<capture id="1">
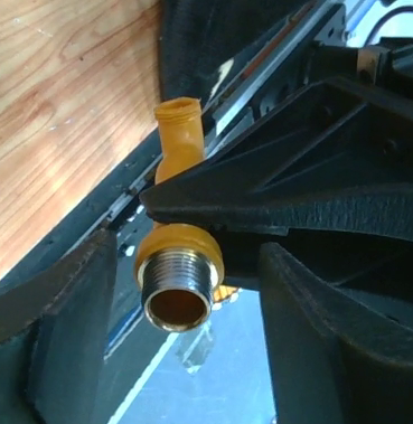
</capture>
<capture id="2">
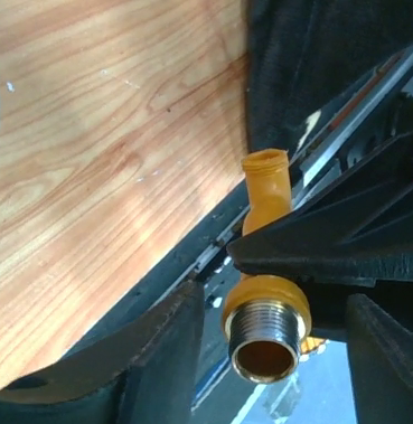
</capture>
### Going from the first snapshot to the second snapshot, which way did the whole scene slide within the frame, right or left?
right

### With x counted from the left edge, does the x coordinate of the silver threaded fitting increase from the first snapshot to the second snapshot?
yes

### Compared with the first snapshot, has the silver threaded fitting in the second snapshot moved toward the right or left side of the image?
right

